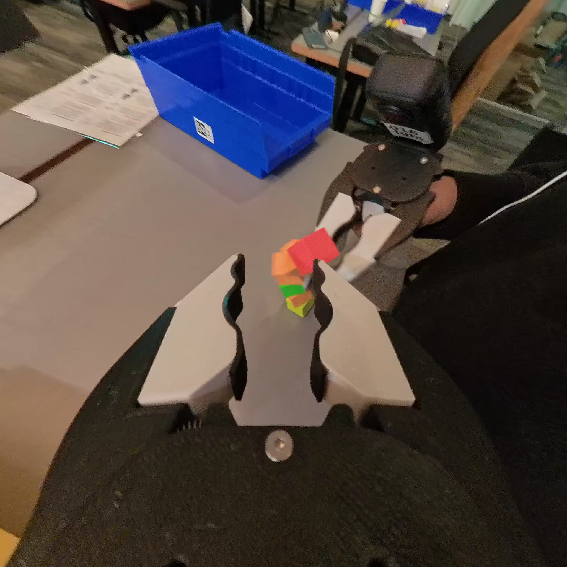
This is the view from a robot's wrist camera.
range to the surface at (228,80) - 54 centimetres
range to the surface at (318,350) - 8 centimetres
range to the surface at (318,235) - 19 centimetres
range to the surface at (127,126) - 45 centimetres
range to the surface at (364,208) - 24 centimetres
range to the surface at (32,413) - 23 centimetres
